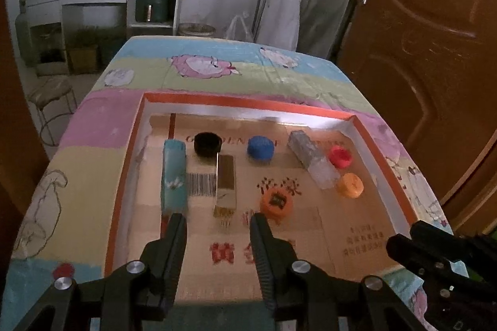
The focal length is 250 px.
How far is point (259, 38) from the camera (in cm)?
141.0
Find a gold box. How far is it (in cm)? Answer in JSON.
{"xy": [225, 183], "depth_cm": 21.5}
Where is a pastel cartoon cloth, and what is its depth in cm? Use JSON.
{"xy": [223, 65], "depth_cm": 44.5}
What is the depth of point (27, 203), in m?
0.186
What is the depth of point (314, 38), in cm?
137.8
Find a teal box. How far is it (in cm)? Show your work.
Position in the image: (174, 175)
Edge pixels: (161, 180), (186, 179)
Size in the image = √((186 - 161)² + (180 - 179)²) = 25 px
True size ≈ 2.2 cm
Distance from the camera = focal length × true size / size in the image = 250 × 2.2 / 25 = 22.0 cm
